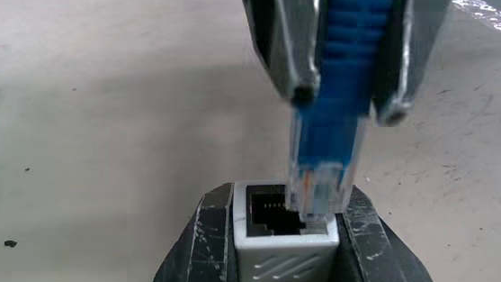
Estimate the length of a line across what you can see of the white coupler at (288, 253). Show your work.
Physical size ≈ 1.9 cm
Opposite edges: (236, 253), (335, 253)
Size in pixels = 335 - 236 = 99 px
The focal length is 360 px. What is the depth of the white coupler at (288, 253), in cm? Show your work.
Depth = focal length × physical size / size in pixels = 360 × 1.9 / 99 = 6.9 cm
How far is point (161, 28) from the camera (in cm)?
18.7
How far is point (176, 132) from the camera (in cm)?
12.8
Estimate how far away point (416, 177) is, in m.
0.110
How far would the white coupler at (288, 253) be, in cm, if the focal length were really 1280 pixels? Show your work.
Depth = focal length × physical size / size in pixels = 1280 × 1.9 / 99 = 24.6 cm
